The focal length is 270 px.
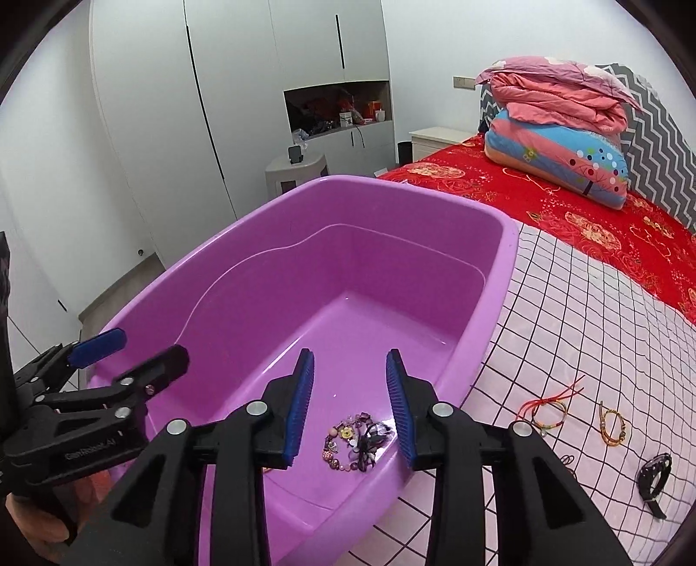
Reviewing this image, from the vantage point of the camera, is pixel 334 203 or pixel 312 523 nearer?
pixel 312 523

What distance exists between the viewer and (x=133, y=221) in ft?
4.528

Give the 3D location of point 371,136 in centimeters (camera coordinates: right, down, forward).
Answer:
(16.9, -128.8, 186.8)

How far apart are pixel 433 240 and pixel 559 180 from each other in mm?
892

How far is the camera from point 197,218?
128.3 cm

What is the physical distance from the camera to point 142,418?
3.12 inches

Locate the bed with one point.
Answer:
(587, 327)

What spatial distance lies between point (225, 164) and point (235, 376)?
1.368m

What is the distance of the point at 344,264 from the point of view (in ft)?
1.251

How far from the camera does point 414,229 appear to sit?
0.950ft

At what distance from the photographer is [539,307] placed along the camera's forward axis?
1.177 feet

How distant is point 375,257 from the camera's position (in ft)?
1.148

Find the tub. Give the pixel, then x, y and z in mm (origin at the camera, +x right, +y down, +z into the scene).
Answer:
(500,244), at (116, -40, 180)

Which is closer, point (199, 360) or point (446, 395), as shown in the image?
point (446, 395)

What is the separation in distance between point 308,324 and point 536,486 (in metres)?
0.357

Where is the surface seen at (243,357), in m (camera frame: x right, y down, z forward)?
(-0.133, 0.075, 0.310)

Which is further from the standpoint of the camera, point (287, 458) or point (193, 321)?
point (193, 321)

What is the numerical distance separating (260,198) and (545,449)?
1708mm

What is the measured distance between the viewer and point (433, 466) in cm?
6.6
